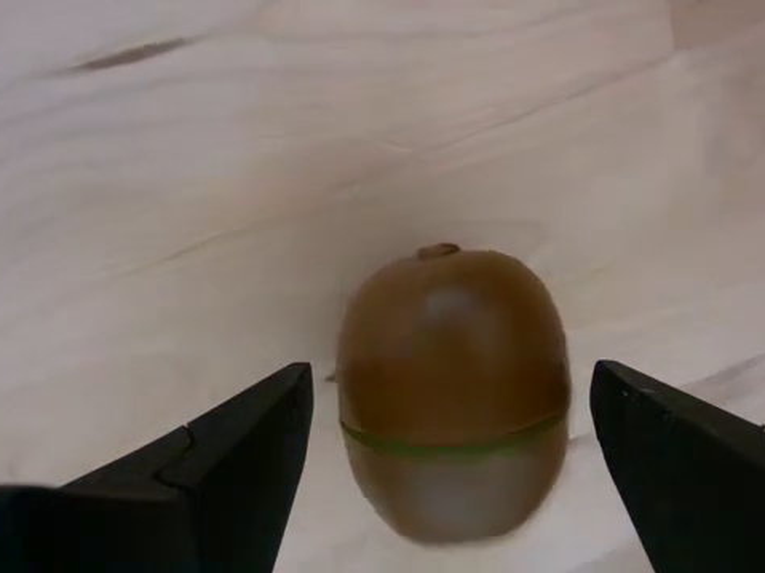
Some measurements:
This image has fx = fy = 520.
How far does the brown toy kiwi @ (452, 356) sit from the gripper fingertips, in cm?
1.8 cm
